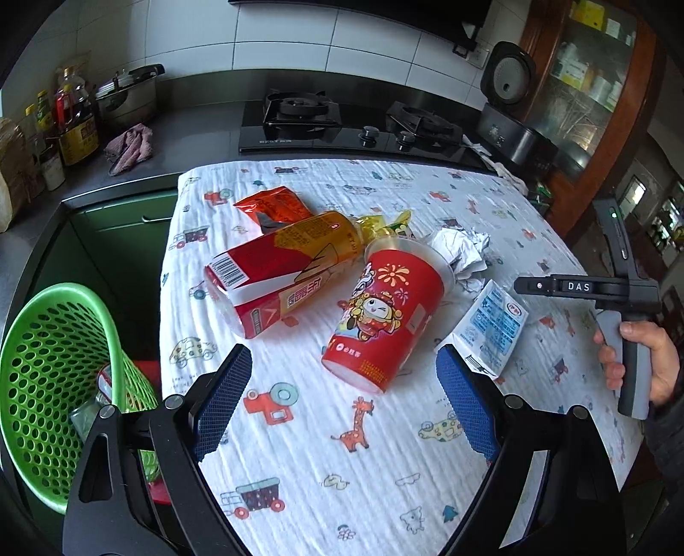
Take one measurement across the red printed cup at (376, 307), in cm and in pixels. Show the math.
Real span ~ 6.3 cm
Edges: (352, 292), (420, 335)
Span in the image = sqrt((420 - 352)**2 + (335 - 292)**2) = 80 px
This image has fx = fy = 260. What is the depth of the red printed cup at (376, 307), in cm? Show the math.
Distance = focal length * real span / span in the image = 260 * 6.3 / 80 = 20.5 cm
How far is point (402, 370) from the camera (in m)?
0.23
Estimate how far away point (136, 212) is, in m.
0.41
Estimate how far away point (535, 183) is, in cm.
76.8
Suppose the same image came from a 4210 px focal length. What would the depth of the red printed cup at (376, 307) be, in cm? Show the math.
Distance = focal length * real span / span in the image = 4210 * 6.3 / 80 = 331.5 cm
